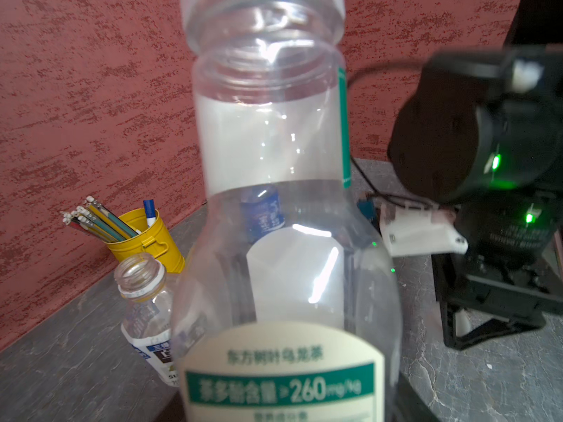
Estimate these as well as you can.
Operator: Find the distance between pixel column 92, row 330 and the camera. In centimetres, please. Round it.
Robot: 41 centimetres
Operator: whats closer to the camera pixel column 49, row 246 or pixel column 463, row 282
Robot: pixel column 463, row 282
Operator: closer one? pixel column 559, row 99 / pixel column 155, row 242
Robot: pixel column 559, row 99
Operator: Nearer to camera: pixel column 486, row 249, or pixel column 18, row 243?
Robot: pixel column 486, row 249
